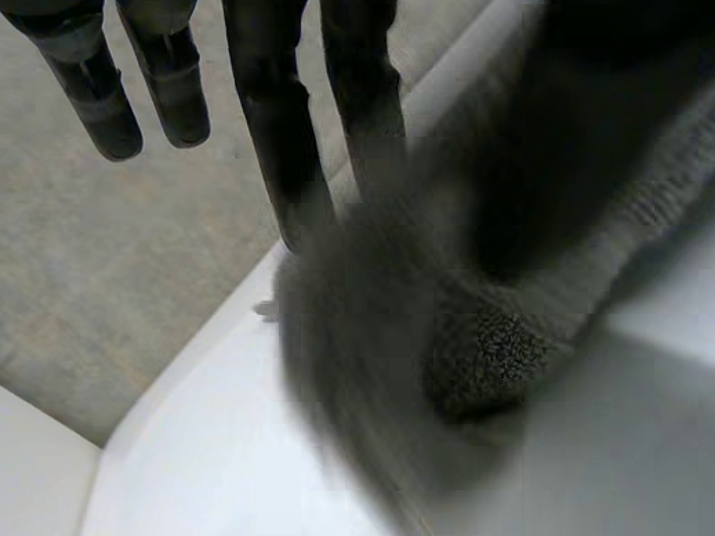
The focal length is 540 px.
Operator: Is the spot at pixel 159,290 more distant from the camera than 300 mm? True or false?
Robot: True.
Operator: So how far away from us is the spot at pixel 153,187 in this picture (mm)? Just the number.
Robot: 593
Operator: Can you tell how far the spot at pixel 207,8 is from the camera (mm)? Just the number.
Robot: 581
